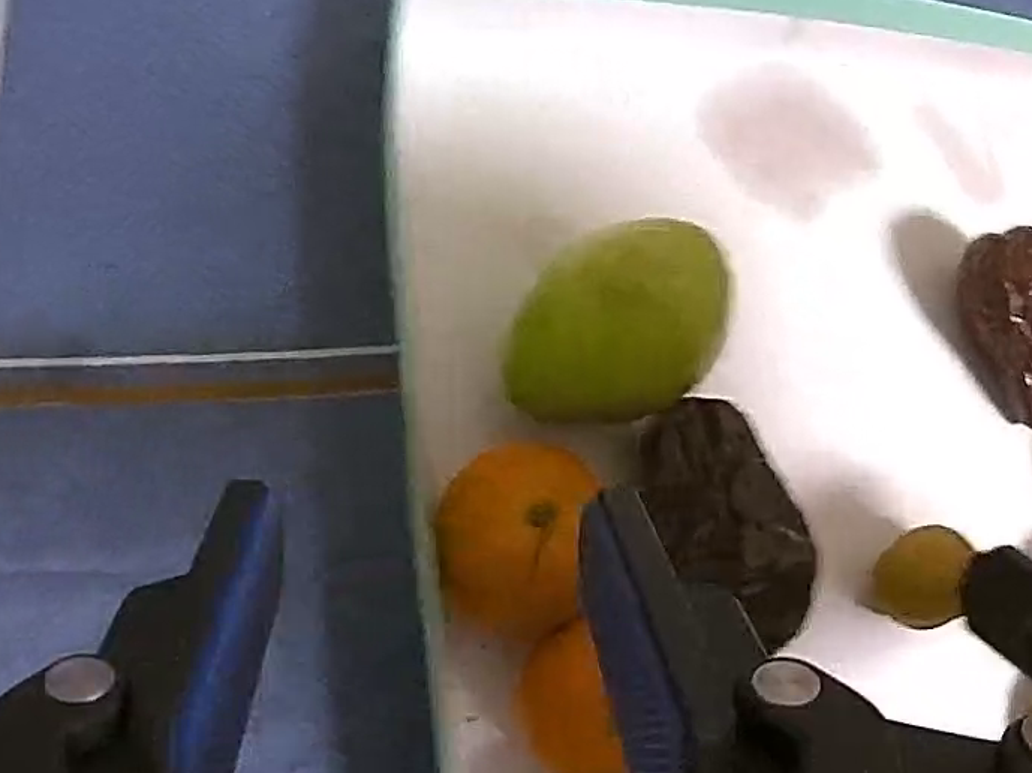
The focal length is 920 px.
Which horizontal direction in the frame leads the tray at pixel 842,132 to the green mango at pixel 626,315? Answer: Left
how far and which way, in camera directions (left/right, up/down, forward/back), is the tray at pixel 842,132 from the orange at pixel 510,517? In m, please. Answer: 0.105 metres right; 0.083 metres up; 0.083 metres forward
If the robot picked up the orange at pixel 510,517, which way would it have to carry it in the image to reach the green mango, down or up? Answer: Up
Is the green mango narrow enough for a parallel gripper with a 0.06 metres stroke? Answer: Yes
